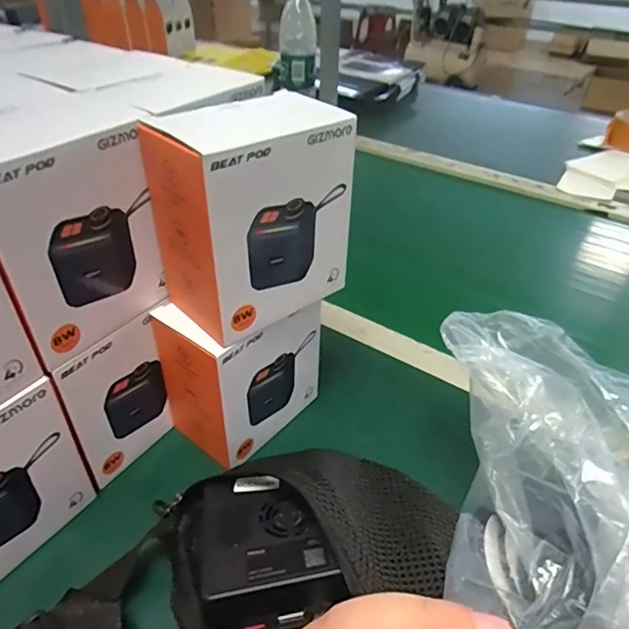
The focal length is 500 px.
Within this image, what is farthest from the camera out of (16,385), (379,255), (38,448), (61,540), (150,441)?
(379,255)

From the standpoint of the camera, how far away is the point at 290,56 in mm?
878

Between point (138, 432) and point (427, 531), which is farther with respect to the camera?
point (138, 432)

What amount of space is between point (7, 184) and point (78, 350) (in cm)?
10.0

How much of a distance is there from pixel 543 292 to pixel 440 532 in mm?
575

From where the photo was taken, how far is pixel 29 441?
0.267m

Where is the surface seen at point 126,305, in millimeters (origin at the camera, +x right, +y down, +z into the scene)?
(-111, -5, 293)

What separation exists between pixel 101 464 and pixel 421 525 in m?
0.206

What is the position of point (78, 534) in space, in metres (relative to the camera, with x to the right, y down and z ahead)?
(-0.152, 0.141, 0.319)

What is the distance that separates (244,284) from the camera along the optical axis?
27.0cm

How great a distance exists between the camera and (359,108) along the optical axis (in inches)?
38.77

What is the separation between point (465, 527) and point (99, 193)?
26.9 centimetres

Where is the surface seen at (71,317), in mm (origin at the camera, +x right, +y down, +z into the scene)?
(-129, 2, 263)

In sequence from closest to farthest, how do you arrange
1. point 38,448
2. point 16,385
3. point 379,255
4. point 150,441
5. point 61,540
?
1. point 16,385
2. point 38,448
3. point 61,540
4. point 150,441
5. point 379,255

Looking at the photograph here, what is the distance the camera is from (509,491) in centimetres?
26.3

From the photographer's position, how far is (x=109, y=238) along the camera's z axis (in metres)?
0.265

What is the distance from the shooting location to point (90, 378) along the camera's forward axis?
0.950 feet

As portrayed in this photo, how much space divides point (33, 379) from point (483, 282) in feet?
2.087

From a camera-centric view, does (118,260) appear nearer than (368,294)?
Yes

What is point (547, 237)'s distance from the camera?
731 millimetres

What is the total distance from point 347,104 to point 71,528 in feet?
2.874

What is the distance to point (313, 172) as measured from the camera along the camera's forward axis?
26.4cm

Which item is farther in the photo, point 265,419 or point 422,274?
point 422,274
